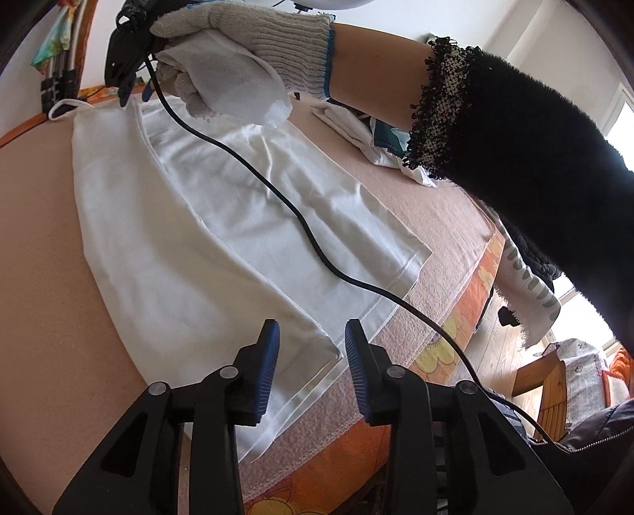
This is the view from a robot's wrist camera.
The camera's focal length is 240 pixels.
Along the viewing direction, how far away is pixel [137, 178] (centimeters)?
15.7
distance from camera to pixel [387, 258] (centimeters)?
21.0
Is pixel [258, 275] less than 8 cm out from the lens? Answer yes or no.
no
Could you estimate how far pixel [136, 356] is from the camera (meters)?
0.095
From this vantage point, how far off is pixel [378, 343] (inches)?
6.5
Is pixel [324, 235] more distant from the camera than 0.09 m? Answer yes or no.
yes
